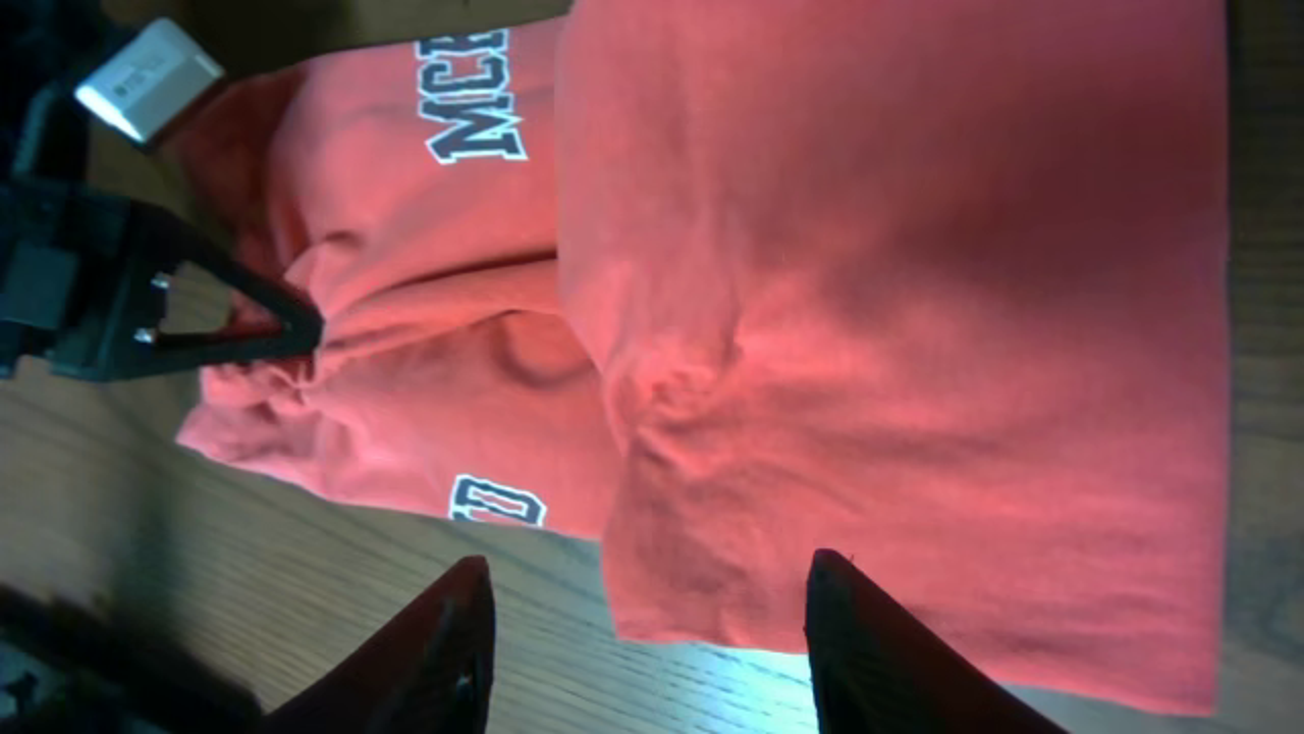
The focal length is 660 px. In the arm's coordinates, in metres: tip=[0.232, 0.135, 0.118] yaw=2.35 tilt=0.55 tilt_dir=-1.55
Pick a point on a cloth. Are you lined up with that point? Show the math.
Cloth: at (893, 190)
Going straight down, the gripper lands at: (794, 469)
Error right in the picture ≈ 0.024 m
Error up in the picture ≈ 0.076 m
Picture right, in the arm's axes = (cos(yaw), sin(yaw)) = (cos(2.35), sin(2.35)) = (-0.703, 0.711)
Picture up, in the arm's axes = (-sin(yaw), cos(yaw)) = (-0.711, -0.703)
Move = error right · picture right + error up · picture up = 0.024 · (-0.703, 0.711) + 0.076 · (-0.711, -0.703) = (-0.071, -0.036) m
New position = tip + move = (0.232, 0.135) + (-0.071, -0.036) = (0.161, 0.099) m
Length of the move = √((-0.071)² + (-0.036)²) = 0.080 m
Lined up (within 0.02 m)? 0.080 ≥ 0.02, so no
